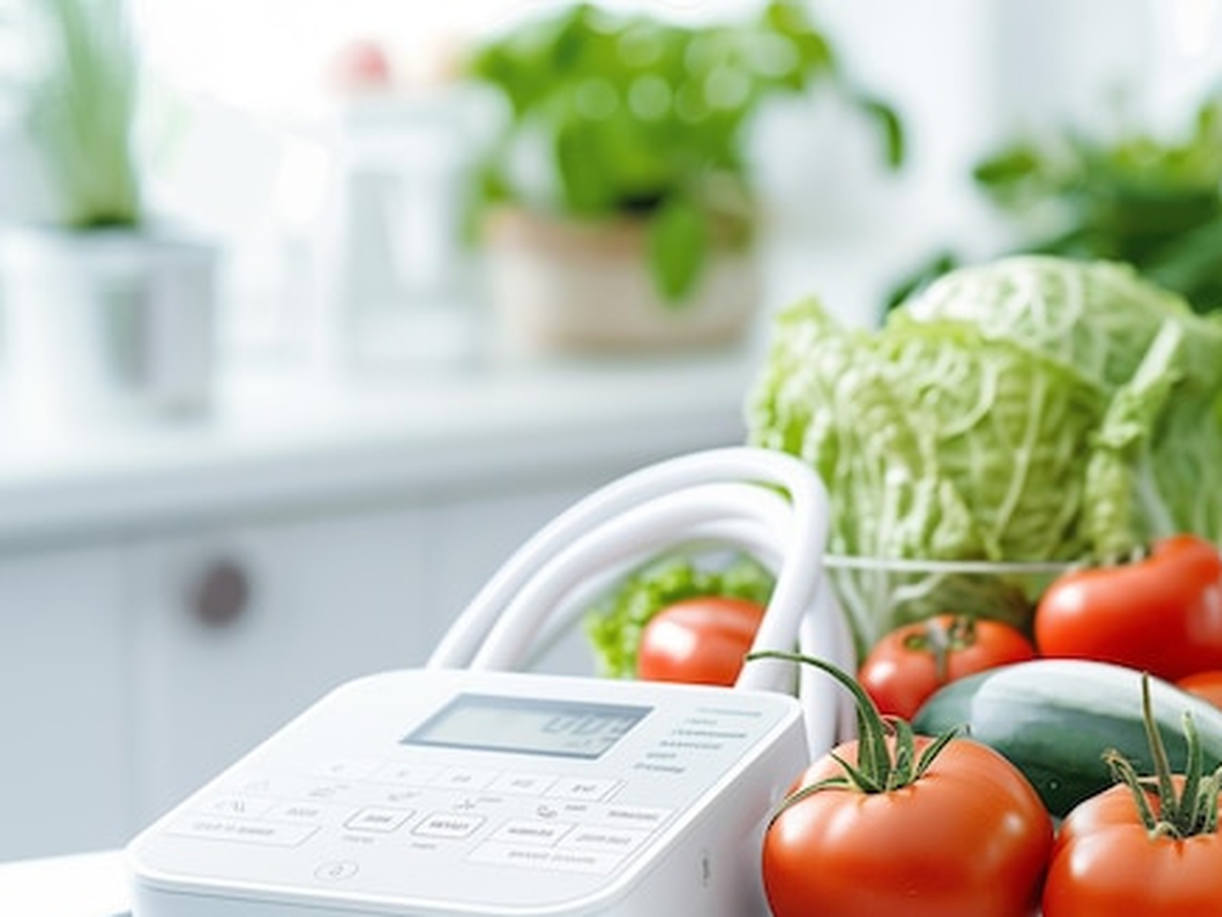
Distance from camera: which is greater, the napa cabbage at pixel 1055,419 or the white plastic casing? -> The napa cabbage.
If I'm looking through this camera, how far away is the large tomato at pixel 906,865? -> 105.8 cm.
